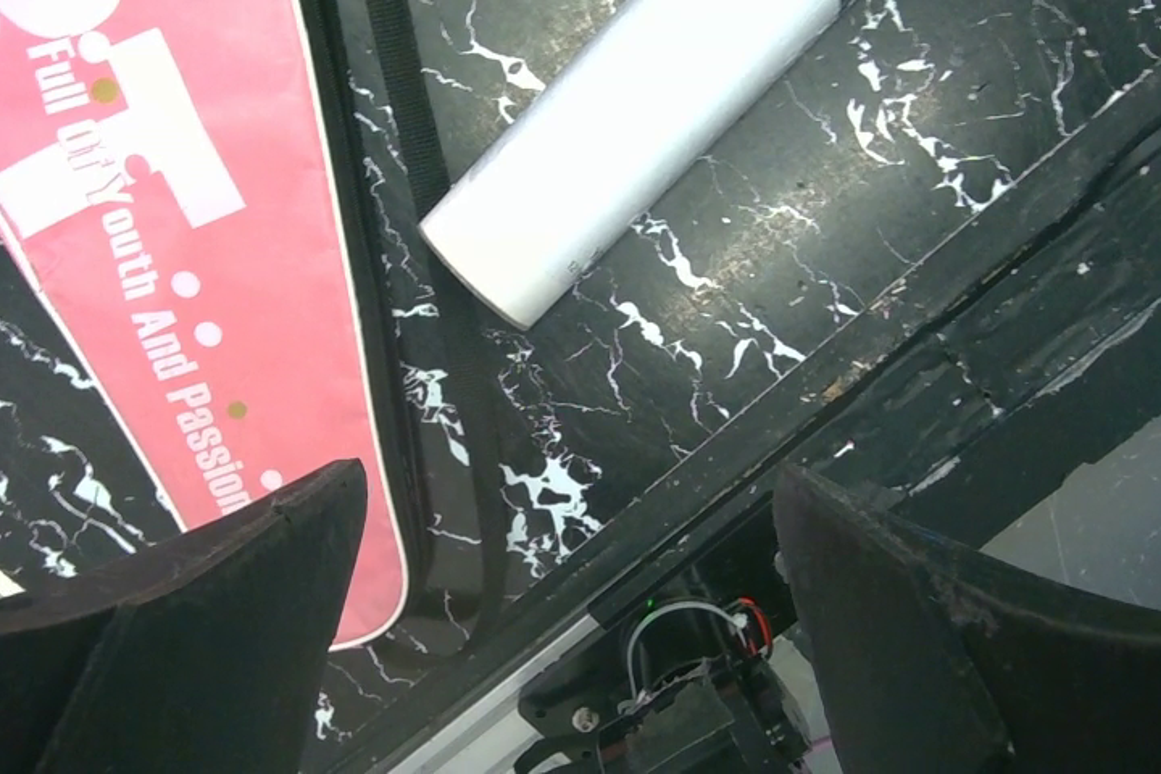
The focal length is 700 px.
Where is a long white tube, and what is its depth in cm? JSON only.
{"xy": [682, 60], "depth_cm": 26.3}
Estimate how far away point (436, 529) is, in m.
0.376
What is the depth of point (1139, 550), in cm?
39.5
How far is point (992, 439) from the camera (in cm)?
37.2
